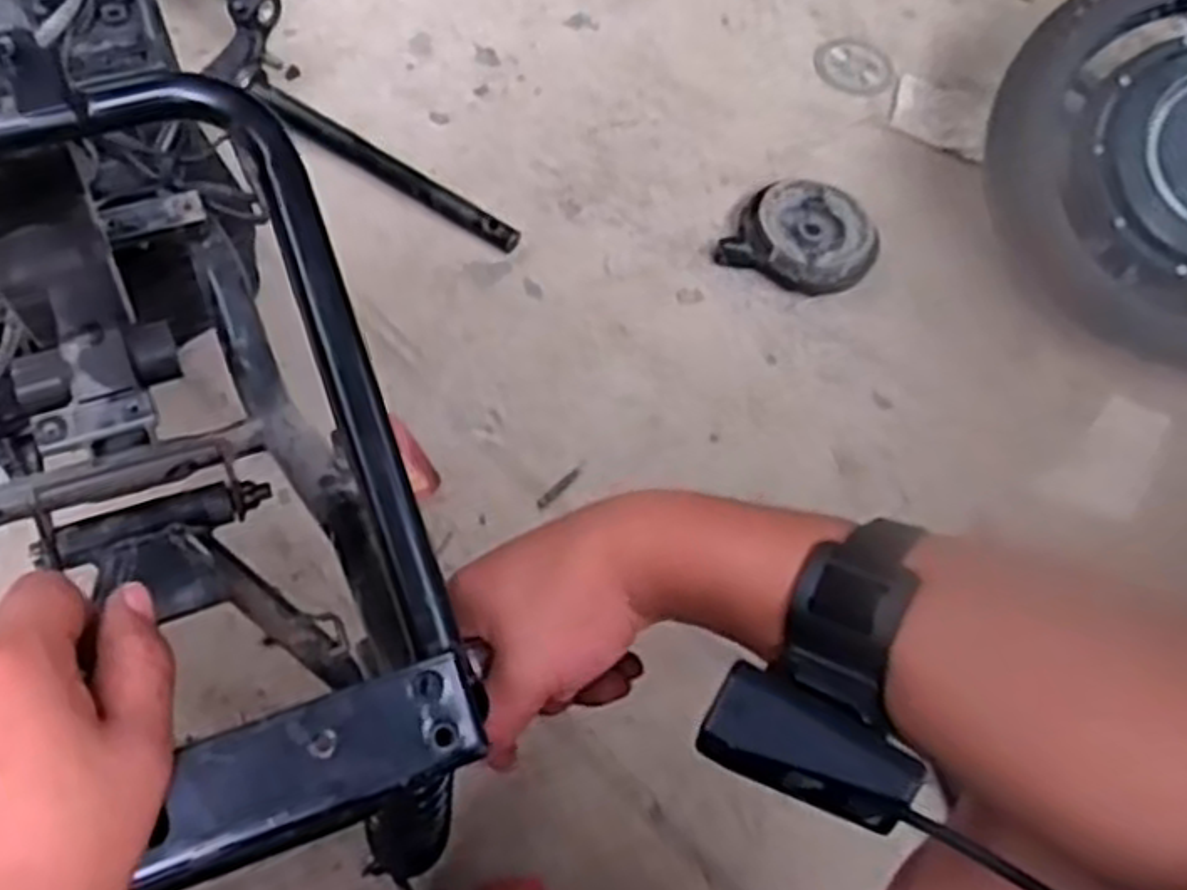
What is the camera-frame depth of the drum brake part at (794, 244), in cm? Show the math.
Opposite edges: (710, 249), (879, 249)
True span across the view ≈ 16.5 cm
Span in pixels = 879 - 710 = 169 px
Focal length ≈ 1090 px
Depth = focal length · true span / span in pixels = 1090 · 16.5 / 169 = 106.4 cm
